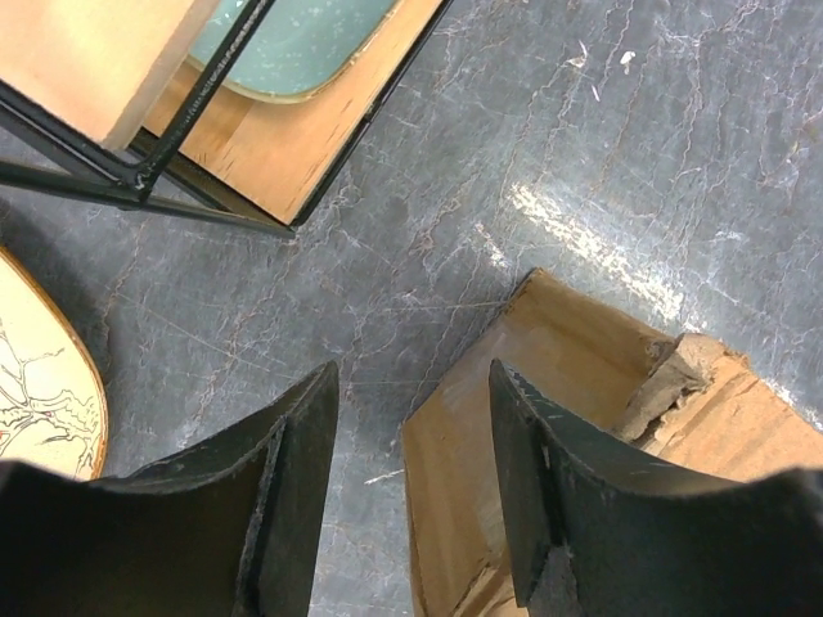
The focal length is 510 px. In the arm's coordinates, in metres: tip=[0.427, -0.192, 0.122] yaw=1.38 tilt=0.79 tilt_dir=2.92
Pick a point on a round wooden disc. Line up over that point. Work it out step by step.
Round wooden disc: pixel (53, 397)
Spot straight below the gripper: (408, 328)
Error right in the picture ≈ -0.170 m
Error up in the picture ≈ -0.030 m
Picture right, in the arm's axes = (cos(yaw), sin(yaw)) = (cos(1.38), sin(1.38)) = (0.190, 0.982)
Picture up, in the arm's axes = (-sin(yaw), cos(yaw)) = (-0.982, 0.190)
Move = error right × picture right + error up × picture up = -0.170 × (0.190, 0.982) + (-0.030) × (-0.982, 0.190) = (-0.003, -0.173) m
New position = tip + move = (0.427, -0.192) + (-0.003, -0.173) = (0.424, -0.365) m
Length of the move = √((-0.003)² + (-0.173)²) = 0.173 m
Already lined up (within 0.02 m)? 0.173 ≥ 0.02, so no
